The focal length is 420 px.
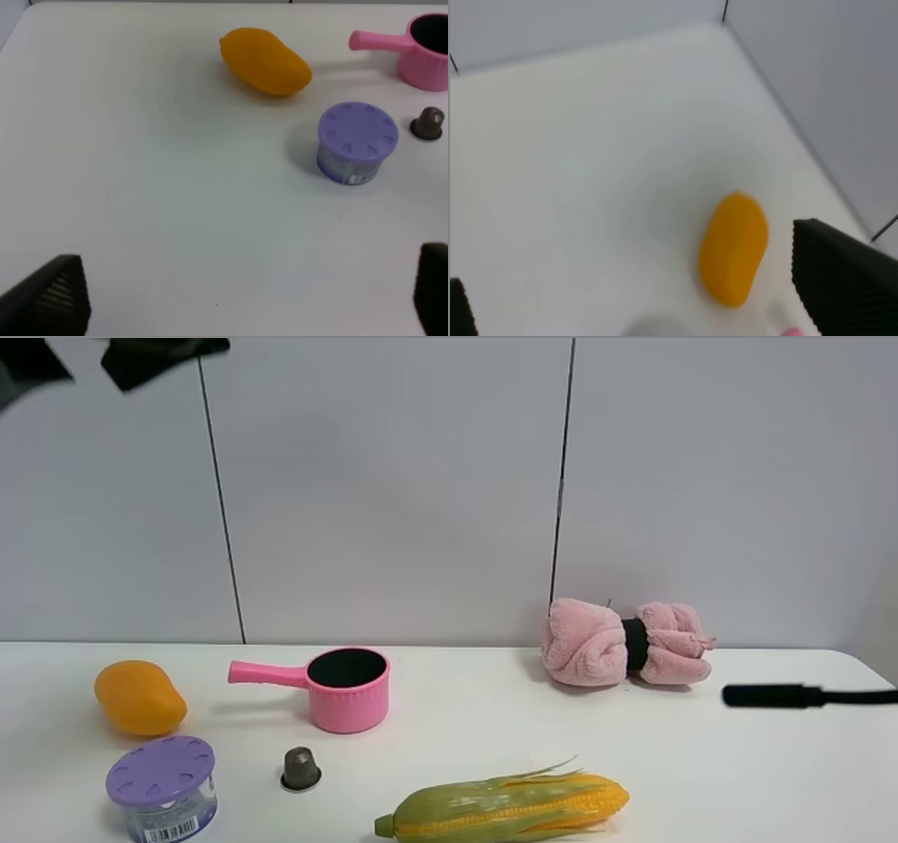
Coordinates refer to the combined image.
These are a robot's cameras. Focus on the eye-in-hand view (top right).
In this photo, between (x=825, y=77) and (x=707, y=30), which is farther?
(x=707, y=30)

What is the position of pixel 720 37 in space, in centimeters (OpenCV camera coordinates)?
(7.8, -21.6, 68.8)

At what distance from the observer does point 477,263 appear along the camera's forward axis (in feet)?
1.461

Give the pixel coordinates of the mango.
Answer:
(733, 248)

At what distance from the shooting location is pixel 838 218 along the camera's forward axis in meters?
0.520

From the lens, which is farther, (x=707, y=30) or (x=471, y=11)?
(x=707, y=30)

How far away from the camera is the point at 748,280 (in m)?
0.438

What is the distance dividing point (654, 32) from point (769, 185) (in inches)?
12.24

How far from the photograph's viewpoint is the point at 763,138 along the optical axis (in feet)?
1.893

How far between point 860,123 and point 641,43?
340mm

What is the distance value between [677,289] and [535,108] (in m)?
0.306

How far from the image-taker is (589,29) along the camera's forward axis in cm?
62.2

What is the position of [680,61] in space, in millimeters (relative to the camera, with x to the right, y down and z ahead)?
(12, -168, 649)

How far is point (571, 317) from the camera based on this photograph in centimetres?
42.4

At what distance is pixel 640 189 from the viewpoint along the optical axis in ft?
1.680

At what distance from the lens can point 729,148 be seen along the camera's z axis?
56.1cm

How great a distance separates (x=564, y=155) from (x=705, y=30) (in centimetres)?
32.3
